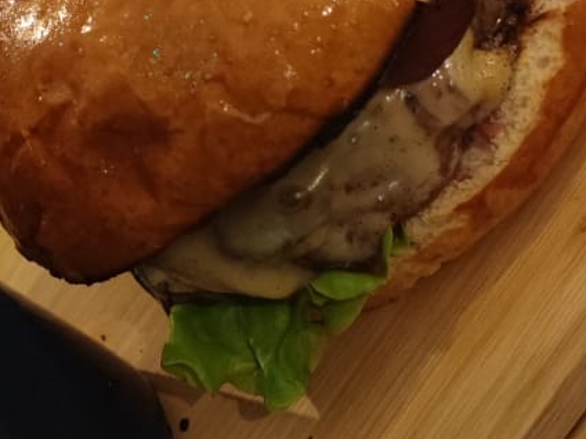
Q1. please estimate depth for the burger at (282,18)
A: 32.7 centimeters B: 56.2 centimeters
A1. A

